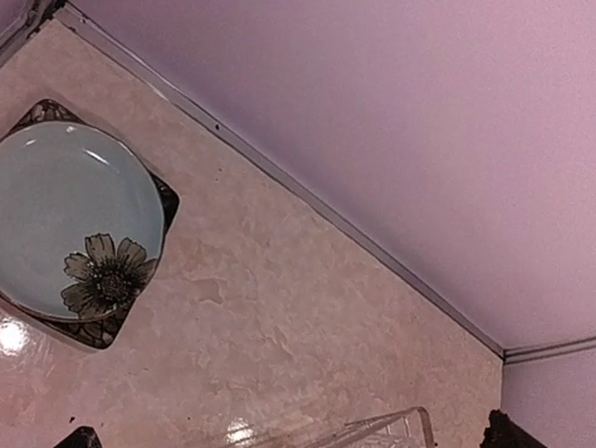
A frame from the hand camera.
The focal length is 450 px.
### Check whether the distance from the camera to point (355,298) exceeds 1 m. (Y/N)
N

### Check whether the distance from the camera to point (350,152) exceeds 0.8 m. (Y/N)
N

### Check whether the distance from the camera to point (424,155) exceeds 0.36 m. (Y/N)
Y

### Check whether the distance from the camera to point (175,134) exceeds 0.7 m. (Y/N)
N

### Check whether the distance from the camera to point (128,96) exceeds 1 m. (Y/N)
N

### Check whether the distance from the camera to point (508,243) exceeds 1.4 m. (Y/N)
N

